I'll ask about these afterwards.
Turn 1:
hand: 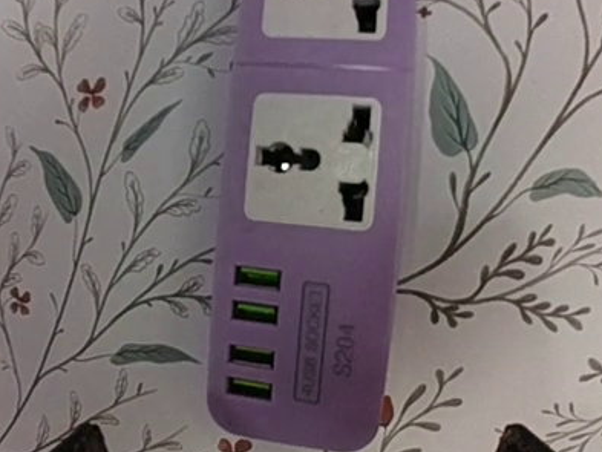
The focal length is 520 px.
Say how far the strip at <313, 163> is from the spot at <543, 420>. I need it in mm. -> 112 millimeters
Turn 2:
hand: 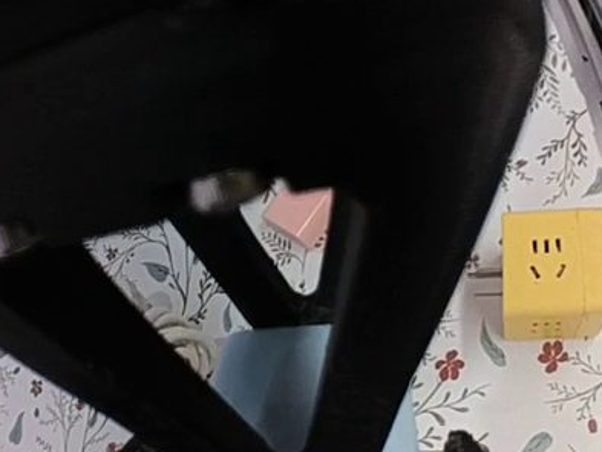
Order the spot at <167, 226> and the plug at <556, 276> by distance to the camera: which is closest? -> the plug at <556, 276>
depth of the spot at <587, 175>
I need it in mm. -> 318 millimeters
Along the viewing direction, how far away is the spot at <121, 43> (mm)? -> 29 millimeters
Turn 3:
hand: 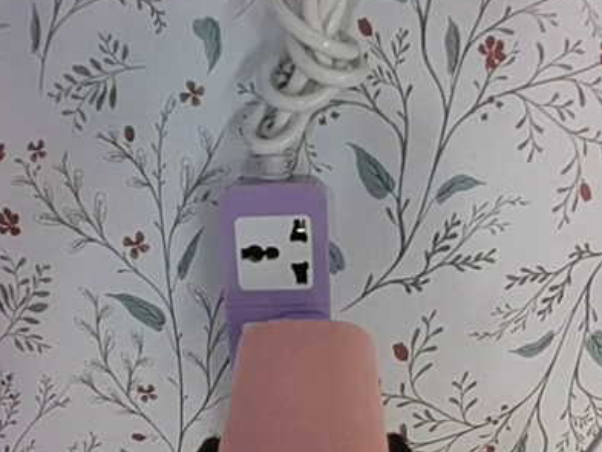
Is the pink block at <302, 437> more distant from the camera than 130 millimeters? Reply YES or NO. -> NO
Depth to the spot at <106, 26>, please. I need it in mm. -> 244 millimeters
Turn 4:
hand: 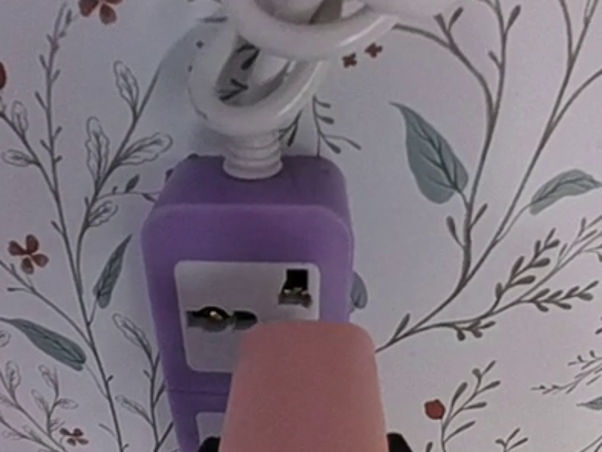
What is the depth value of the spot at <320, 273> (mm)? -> 119 millimeters
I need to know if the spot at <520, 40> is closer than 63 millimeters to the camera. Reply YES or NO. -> NO
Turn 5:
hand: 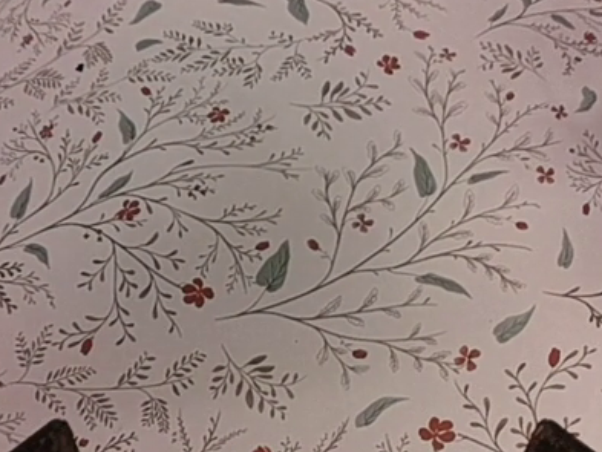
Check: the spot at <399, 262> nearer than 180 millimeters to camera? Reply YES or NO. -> NO
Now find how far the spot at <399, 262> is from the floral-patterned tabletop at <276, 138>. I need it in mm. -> 116 millimeters
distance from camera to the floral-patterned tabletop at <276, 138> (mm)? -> 346 millimeters
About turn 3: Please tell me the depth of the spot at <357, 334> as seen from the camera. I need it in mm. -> 95 millimeters
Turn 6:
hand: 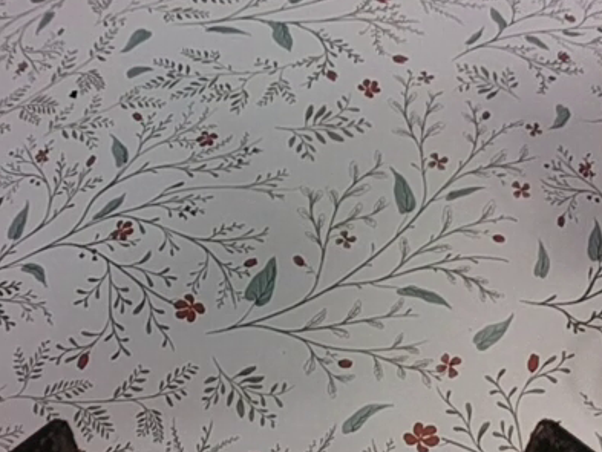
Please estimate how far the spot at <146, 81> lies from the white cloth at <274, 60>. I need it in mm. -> 107 millimeters
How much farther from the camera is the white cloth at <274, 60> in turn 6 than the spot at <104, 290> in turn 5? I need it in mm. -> 83 millimeters
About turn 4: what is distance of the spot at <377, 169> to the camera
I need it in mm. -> 140 millimeters
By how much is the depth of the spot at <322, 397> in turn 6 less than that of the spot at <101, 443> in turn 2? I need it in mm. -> 69 millimeters
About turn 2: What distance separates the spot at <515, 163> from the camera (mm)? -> 345 millimeters
